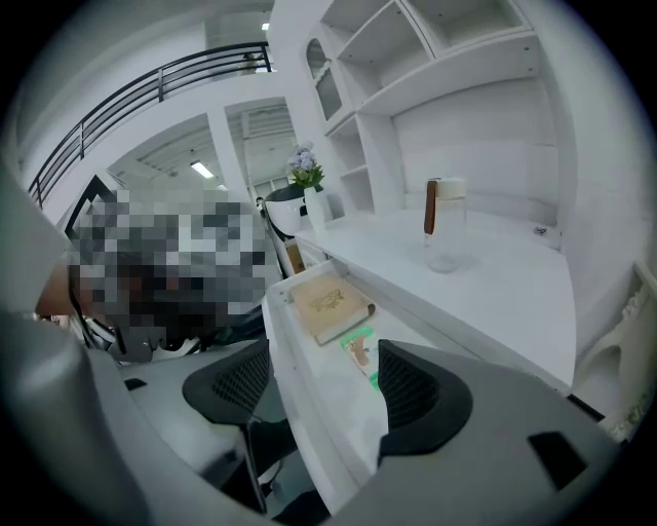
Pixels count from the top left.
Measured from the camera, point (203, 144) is 1910mm away.
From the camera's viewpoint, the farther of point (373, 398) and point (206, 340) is point (206, 340).
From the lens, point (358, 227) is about 633mm away.
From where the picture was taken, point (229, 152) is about 1378mm away.
